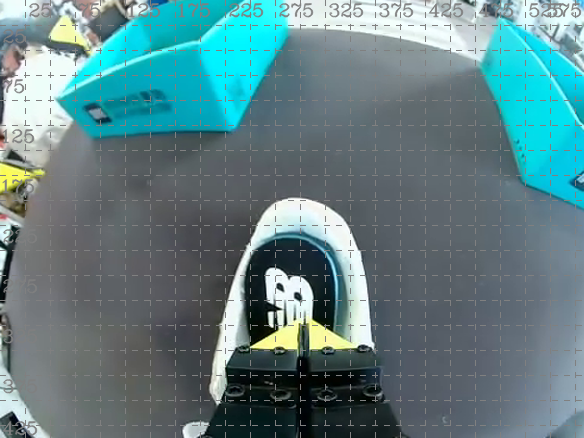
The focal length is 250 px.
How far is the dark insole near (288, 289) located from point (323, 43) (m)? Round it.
0.45 m.
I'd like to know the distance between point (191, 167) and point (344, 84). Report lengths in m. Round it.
0.25 m.
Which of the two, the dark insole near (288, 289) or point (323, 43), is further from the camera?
Point (323, 43).
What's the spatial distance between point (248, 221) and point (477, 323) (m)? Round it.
0.27 m.
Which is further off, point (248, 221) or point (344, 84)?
Point (344, 84).
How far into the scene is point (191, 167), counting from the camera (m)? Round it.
0.30 m.
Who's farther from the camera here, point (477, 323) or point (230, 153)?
Point (230, 153).
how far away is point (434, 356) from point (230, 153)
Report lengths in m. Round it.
0.32 m.
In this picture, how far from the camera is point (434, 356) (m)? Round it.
0.18 m.
